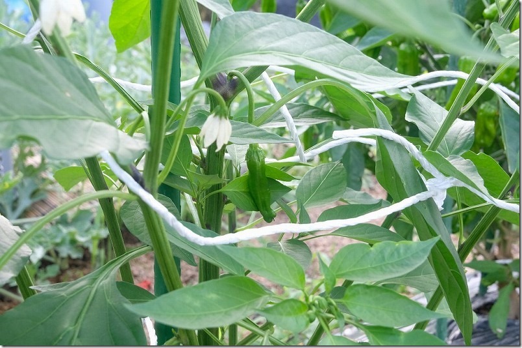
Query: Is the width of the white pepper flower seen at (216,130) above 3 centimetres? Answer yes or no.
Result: no
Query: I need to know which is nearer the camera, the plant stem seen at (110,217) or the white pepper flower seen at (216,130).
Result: the white pepper flower
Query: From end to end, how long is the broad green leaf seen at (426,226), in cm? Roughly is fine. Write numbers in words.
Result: fifteen centimetres
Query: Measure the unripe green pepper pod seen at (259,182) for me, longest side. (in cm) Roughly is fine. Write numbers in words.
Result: five centimetres
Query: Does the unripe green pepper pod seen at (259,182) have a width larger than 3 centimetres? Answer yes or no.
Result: no
